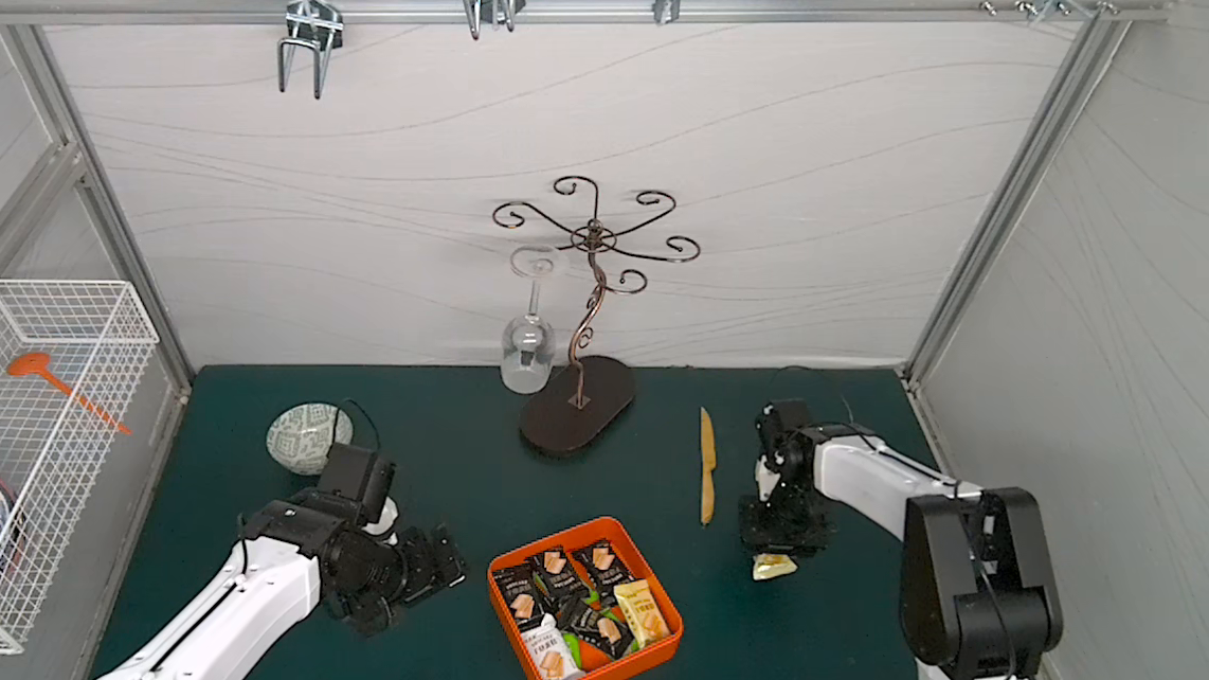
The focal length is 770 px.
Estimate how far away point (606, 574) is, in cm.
97.1
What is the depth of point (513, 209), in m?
0.959
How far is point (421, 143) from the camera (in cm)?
98.0
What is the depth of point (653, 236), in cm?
95.3
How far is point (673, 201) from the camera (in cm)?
97.7
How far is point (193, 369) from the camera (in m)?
1.246
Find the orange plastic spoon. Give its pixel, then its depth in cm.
(29, 364), 79.3 cm
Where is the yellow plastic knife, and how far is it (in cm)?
(708, 443), 114.4 cm
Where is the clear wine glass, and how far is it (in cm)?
(529, 347), 97.2 cm
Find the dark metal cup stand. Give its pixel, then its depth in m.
(585, 393), 1.166 m
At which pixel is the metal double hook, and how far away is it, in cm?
(312, 20), 79.9 cm
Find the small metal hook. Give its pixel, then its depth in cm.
(666, 4), 79.4 cm
